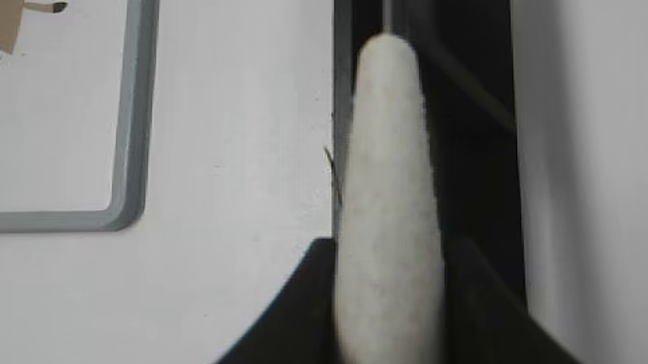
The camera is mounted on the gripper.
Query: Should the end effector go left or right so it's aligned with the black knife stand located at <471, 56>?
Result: right
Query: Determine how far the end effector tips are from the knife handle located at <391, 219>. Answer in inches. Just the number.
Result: 1.1
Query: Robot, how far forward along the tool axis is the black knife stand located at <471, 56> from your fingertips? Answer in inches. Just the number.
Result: 7.0
